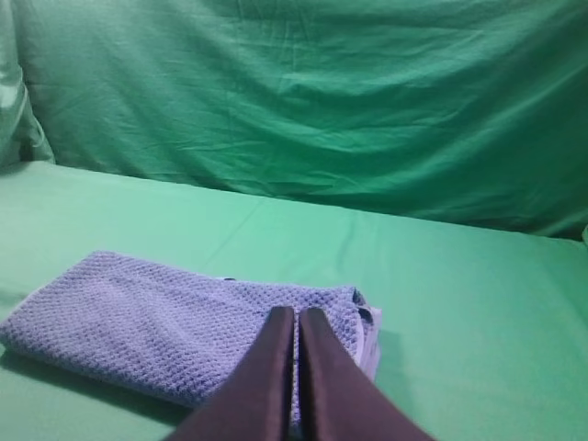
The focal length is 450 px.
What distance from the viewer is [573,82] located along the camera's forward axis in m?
0.637

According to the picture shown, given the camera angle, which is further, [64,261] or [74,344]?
[64,261]

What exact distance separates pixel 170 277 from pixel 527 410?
0.416m

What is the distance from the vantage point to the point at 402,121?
74.4 centimetres

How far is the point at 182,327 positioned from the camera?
0.497 metres

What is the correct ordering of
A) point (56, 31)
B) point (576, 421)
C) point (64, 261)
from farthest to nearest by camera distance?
point (56, 31)
point (64, 261)
point (576, 421)

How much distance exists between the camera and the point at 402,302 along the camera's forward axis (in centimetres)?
57.5

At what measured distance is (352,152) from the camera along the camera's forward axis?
0.801 m

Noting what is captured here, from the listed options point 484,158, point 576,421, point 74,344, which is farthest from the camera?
point 484,158

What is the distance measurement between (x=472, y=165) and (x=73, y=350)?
2.028 feet

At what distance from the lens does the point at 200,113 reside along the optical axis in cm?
87.3

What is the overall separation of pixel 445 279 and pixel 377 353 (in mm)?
185

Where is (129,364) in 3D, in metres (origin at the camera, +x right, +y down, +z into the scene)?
(-0.161, 0.153, 0.452)

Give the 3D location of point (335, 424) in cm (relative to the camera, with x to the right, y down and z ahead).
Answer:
(0.7, 3.3, 7.0)

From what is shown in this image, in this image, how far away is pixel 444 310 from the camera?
1.841ft

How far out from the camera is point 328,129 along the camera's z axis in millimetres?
797

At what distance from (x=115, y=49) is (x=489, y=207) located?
2.419 feet

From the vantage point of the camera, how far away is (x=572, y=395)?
446mm

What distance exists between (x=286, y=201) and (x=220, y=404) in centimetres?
76.3

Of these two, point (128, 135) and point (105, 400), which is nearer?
point (105, 400)

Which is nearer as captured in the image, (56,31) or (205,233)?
(205,233)

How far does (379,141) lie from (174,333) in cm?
47.2

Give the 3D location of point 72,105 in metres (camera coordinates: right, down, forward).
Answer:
(-0.465, -0.221, 0.966)
